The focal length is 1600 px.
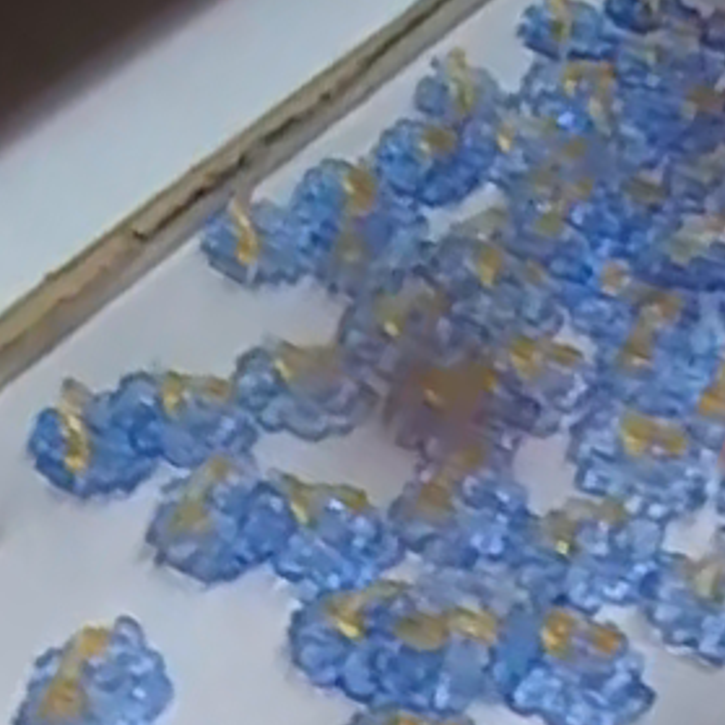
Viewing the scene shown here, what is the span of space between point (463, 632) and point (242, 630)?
0.172 feet

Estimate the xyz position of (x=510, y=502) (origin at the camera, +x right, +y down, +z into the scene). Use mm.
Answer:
(37, 35, 396)

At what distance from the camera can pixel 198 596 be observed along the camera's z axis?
1.222 feet

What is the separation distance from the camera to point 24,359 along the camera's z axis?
40.8cm

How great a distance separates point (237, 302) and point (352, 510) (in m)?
0.084

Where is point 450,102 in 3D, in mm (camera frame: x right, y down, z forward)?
(28, -82, 510)

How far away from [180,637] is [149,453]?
56 millimetres

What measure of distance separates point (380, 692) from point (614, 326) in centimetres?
13.2

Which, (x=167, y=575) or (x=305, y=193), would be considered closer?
(x=167, y=575)

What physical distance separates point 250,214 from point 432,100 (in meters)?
0.079

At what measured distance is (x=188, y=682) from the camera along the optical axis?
355 millimetres

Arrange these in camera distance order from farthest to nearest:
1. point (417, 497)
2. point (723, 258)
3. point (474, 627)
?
point (723, 258) > point (417, 497) > point (474, 627)

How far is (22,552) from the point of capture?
15.05 inches

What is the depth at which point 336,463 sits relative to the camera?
39.9cm

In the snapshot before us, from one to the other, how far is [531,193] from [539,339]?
5.7 centimetres

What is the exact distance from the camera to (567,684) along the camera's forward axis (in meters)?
0.357

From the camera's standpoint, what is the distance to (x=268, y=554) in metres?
0.379

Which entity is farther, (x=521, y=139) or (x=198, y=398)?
(x=521, y=139)

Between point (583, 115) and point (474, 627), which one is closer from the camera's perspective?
point (474, 627)

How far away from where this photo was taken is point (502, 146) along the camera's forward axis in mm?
490

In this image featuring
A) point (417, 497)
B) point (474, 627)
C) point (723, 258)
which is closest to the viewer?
point (474, 627)

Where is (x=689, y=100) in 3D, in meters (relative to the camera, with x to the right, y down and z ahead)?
(0.104, -0.083, 0.518)

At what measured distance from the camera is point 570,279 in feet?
1.473
